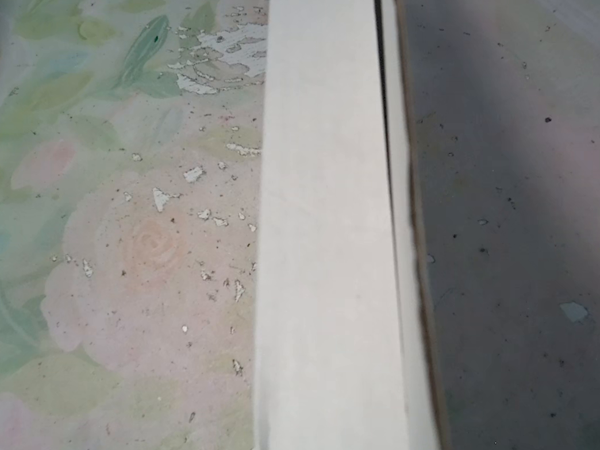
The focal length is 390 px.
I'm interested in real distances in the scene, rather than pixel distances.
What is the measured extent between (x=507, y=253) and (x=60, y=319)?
0.812 ft

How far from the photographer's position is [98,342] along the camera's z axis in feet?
0.71

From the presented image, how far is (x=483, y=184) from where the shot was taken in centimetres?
21.7

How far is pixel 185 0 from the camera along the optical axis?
0.31 meters

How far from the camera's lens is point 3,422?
209 millimetres

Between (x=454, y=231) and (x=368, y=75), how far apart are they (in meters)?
0.15

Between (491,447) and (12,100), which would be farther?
(12,100)

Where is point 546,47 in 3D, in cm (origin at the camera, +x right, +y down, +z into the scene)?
(16.2, -10.8, 24.6)

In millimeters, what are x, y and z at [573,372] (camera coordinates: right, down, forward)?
(131, 66, 175)

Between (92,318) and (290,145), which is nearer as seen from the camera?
(290,145)

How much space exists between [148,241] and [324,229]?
18.9 centimetres

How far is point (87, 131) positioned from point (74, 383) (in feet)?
0.50

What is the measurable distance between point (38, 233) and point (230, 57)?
16.3 centimetres

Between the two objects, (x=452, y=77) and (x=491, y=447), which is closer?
(x=491, y=447)

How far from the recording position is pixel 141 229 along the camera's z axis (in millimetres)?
239

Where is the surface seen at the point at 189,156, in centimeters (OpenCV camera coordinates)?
(-6.8, -4.0, 25.4)

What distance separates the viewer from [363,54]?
0.273 ft

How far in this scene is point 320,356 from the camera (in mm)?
61

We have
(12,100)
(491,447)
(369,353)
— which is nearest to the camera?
(369,353)

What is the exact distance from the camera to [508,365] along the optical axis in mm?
180

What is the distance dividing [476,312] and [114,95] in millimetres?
268

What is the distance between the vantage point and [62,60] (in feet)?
1.00

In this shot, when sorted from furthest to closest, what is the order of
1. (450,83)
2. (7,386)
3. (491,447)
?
(450,83), (7,386), (491,447)
